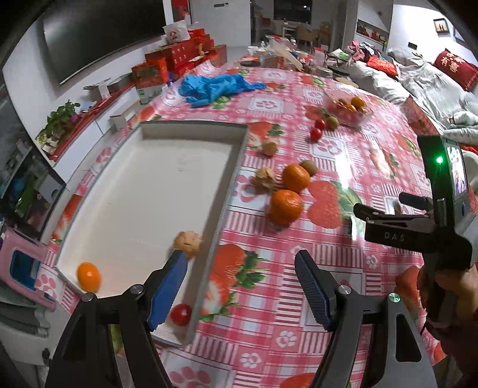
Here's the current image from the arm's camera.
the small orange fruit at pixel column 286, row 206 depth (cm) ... 18.8
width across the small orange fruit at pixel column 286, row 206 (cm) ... 3.7
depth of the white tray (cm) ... 24.8
